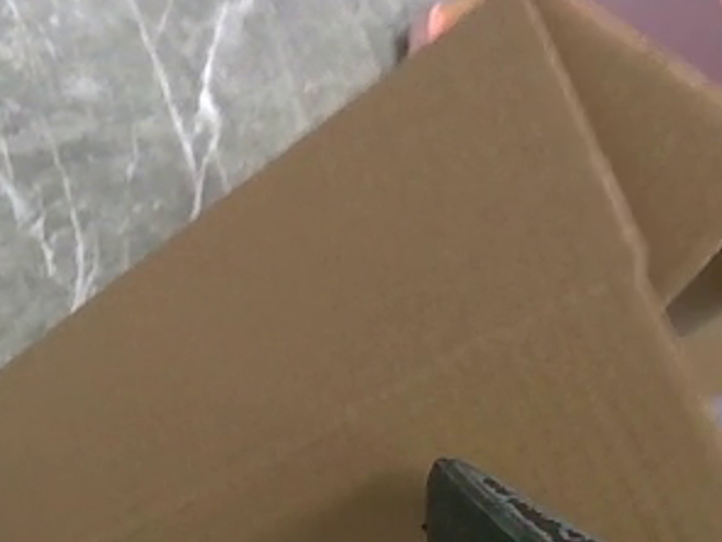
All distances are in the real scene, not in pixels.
The estimated distance from the spot at (630, 528) to the spot at (59, 269) is 8.5 inches.
The estimated distance from the spot at (96, 301) to the spot at (442, 284) is 3.8 inches.
The estimated distance from the spot at (120, 98) to the spot at (684, 516) is 11.5 inches.
Relative to the spot at (667, 135), the spot at (59, 269) is further back by 5.5 inches.
Of the spot at (442, 284) and the spot at (684, 516), the one sitting further away is the spot at (442, 284).
By my estimate, the spot at (120, 98) is 15.0 inches from the camera.
